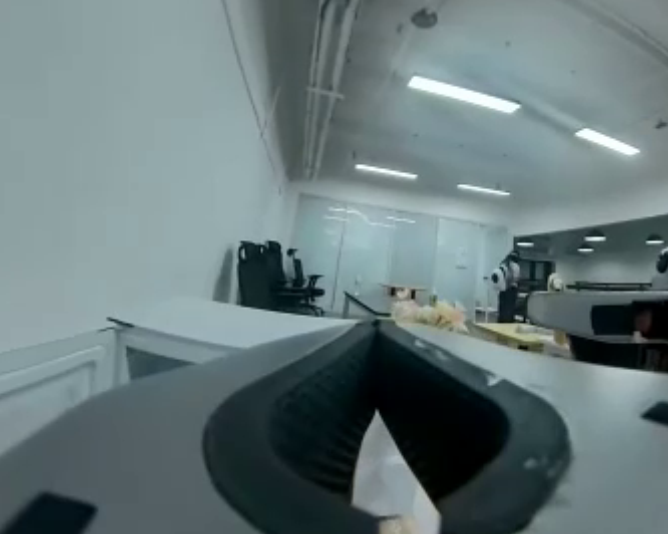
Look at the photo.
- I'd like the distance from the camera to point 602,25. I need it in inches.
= 59.4
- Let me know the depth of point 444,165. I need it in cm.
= 553.6
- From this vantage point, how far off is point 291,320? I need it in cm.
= 62.2
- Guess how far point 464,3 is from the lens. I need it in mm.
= 1930
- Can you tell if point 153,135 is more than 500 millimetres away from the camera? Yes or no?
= Yes.
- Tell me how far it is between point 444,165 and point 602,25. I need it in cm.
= 403.4
